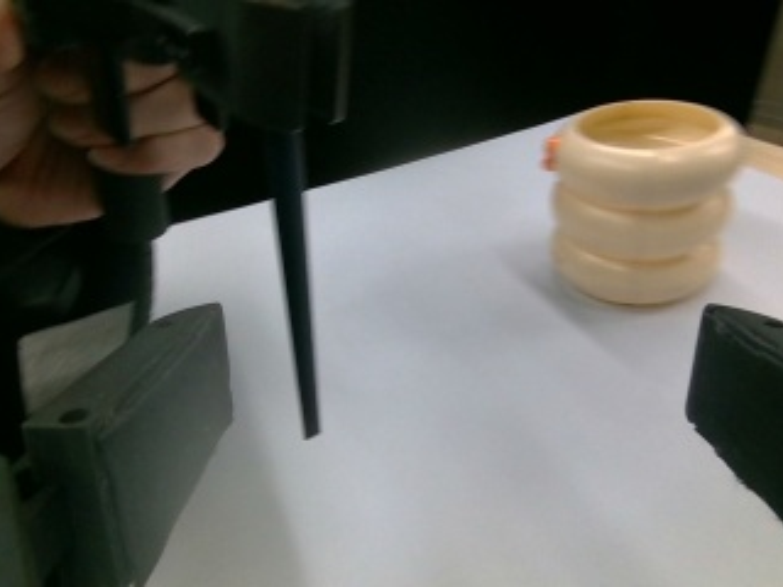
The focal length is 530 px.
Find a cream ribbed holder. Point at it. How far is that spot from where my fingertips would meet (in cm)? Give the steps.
Where the fingertips would meet: pixel (454, 323), depth ≈ 11.2 cm
Cream ribbed holder: pixel (644, 155), depth ≈ 26.8 cm
Ahead = object depth − fingertip depth = 26.8 − 11.2 = 15.6 cm
Right of the fingertips ≈ 10.9 cm
Down from the fingertips ≈ -7.6 cm
Total distance = √(ahead² + right² + down²) = √(15.6² + 10.9² + (-7.6)²) = 20.5 cm
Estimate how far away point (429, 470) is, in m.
0.249
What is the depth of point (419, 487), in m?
0.242
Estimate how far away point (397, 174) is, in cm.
54.5
